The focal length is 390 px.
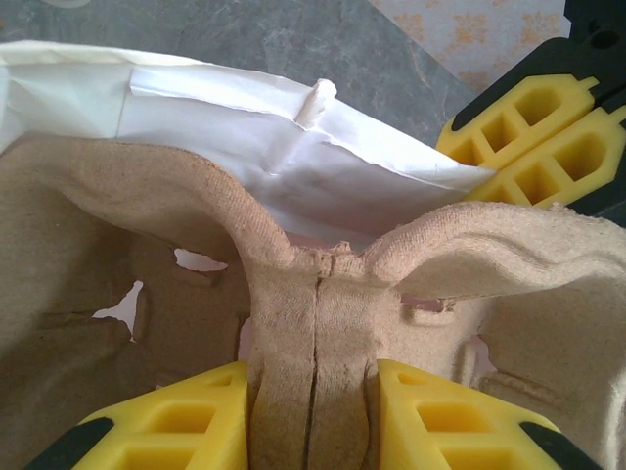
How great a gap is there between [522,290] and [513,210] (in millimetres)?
23

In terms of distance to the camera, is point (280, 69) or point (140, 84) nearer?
point (140, 84)

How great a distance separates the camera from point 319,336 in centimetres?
7.7

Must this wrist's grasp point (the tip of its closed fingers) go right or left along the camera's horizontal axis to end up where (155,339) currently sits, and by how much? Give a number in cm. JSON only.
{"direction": "left", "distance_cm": 5.1}

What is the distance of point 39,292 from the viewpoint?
11.2 centimetres

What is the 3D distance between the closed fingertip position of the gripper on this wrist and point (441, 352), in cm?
5.6

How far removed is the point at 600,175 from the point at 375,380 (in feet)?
0.250

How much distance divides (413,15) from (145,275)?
2.093ft

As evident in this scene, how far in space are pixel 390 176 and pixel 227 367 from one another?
6.4 centimetres

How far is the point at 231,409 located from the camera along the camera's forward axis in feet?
0.220

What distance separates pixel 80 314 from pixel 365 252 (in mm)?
97

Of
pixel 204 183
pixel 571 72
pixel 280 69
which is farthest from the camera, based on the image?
pixel 280 69

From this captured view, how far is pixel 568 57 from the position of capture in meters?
0.109

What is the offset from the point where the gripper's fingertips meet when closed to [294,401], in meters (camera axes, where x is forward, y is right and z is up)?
(-0.020, -0.004, 0.003)

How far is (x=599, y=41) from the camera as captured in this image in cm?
10.8

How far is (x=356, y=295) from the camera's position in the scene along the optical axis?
81 mm

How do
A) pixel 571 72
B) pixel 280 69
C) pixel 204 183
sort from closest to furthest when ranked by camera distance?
pixel 204 183
pixel 571 72
pixel 280 69

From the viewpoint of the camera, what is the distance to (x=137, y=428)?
0.062m

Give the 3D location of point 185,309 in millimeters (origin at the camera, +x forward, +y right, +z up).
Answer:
(122, -39, -23)

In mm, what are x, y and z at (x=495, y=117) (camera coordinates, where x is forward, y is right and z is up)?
(118, 58, 37)

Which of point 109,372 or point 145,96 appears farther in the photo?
point 109,372

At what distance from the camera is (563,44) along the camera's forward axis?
11.1 cm

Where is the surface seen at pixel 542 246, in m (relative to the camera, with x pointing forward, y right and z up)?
(0.090, 0.055, -0.002)

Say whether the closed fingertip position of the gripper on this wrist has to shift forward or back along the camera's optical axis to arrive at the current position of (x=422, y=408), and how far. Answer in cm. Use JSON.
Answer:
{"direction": "back", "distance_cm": 2.4}

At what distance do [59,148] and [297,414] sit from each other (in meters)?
0.075

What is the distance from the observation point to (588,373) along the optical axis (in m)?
0.114
